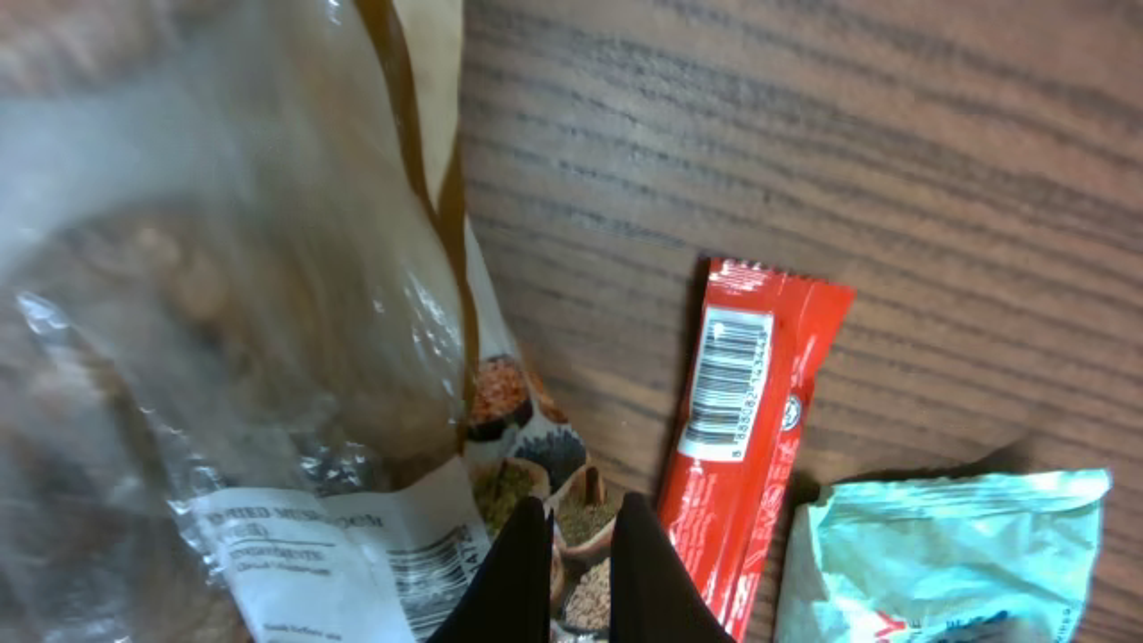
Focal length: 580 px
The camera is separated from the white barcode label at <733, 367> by 12 centimetres.
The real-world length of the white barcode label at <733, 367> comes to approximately 3 centimetres.
